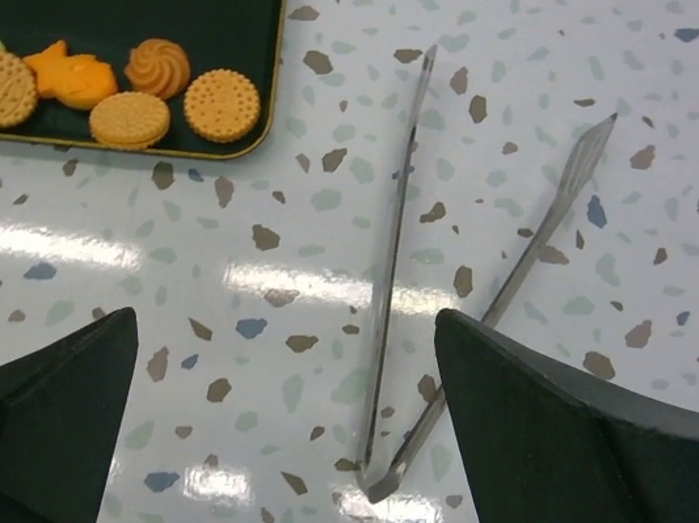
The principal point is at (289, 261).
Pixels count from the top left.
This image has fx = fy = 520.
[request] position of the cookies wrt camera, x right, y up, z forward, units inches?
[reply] (-5.8, 4.6, 12.7)
